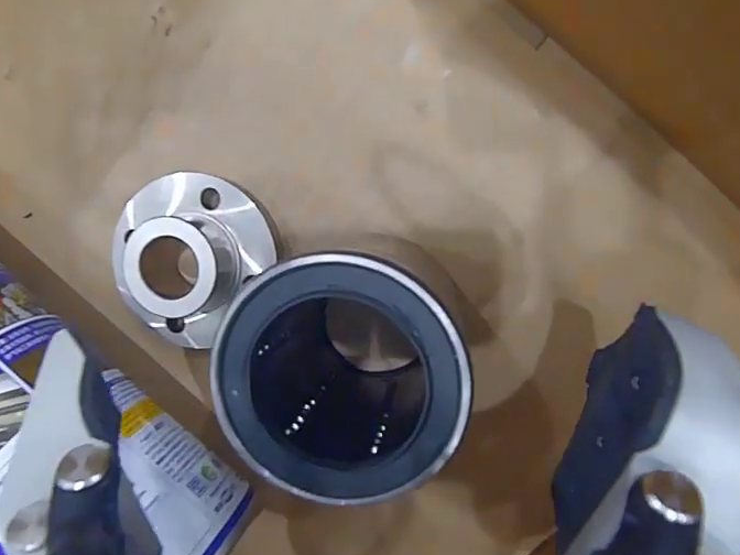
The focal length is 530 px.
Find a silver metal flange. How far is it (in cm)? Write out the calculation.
Pixel: (189, 236)
Edges: (138, 314), (236, 186)
Apparent size = sqrt((236 - 138)^2 + (314 - 186)^2) = 161 px
Actual size: about 4.9 cm
Depth = focal length * actual size / apparent size = 530 * 4.9 / 161 = 16.1 cm
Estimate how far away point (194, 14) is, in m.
0.159
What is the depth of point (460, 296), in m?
0.162
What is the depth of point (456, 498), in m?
0.174
